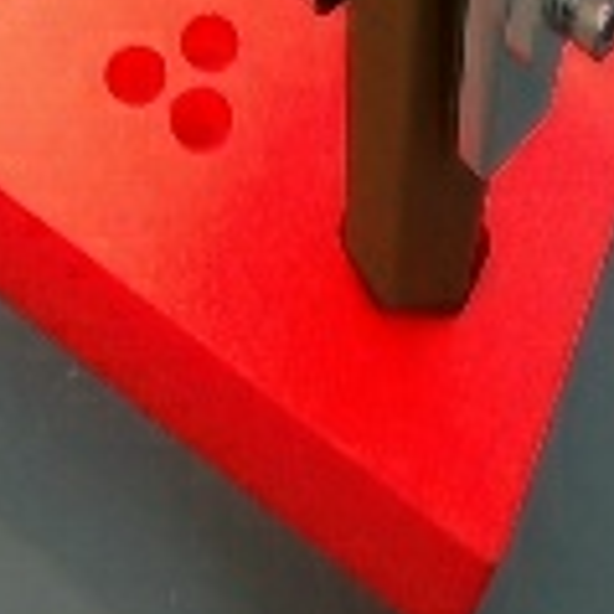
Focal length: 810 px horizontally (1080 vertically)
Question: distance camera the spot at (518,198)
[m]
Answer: About 0.188 meters.

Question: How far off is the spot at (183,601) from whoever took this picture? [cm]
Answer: Maybe 20.0 centimeters.

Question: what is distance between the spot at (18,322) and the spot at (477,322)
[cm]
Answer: Best guess: 12.7 centimeters.

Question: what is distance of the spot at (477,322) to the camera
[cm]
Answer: About 17.4 centimeters.

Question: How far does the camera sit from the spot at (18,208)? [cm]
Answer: It's 18.5 centimeters away.

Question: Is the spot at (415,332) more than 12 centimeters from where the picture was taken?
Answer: Yes

